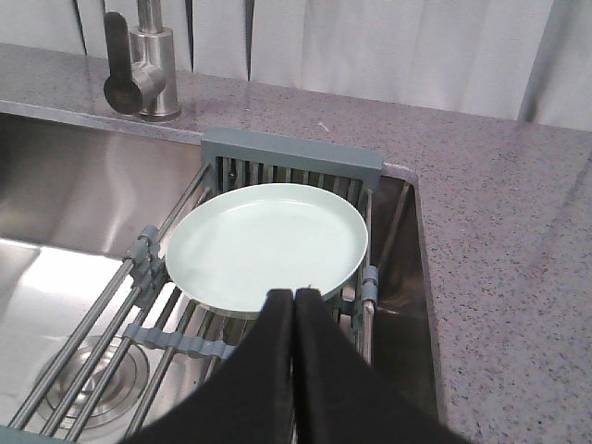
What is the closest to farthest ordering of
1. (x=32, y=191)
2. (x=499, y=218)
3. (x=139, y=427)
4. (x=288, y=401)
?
(x=288, y=401), (x=139, y=427), (x=499, y=218), (x=32, y=191)

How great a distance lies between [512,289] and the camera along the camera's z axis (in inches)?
13.22

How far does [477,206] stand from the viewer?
1.399 ft

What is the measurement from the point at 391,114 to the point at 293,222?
224 millimetres

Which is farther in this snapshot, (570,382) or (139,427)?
(139,427)

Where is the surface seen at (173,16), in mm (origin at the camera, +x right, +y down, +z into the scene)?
(-161, -254, 612)

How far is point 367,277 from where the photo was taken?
0.349 metres

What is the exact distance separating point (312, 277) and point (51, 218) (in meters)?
0.386

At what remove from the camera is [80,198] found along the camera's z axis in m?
0.569

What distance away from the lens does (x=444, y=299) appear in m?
0.324

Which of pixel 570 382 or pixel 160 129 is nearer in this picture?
pixel 570 382

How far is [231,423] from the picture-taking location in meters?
0.061

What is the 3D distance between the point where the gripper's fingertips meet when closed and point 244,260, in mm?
305

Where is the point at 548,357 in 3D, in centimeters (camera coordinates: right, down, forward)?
(15.7, 9.3, 28.6)

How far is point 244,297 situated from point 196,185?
0.141 metres

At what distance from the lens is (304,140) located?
0.504 m

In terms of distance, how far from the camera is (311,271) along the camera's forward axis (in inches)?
15.81

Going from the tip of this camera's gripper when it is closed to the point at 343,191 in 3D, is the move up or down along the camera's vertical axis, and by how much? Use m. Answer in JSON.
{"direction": "up", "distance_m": 0.048}

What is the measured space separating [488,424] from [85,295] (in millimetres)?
479

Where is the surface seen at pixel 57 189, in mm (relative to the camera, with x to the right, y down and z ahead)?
(-291, -22, 567)

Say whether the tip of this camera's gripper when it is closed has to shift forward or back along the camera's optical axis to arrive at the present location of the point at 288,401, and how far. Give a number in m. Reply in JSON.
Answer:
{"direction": "back", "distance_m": 0.050}

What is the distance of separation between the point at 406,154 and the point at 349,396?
456mm

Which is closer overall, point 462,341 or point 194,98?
point 462,341

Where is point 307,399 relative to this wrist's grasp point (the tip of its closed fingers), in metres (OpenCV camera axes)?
(0.002, 0.001, -0.045)

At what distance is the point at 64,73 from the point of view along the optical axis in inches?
24.31

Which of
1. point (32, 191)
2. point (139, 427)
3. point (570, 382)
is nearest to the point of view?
point (570, 382)

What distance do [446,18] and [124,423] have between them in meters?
0.568
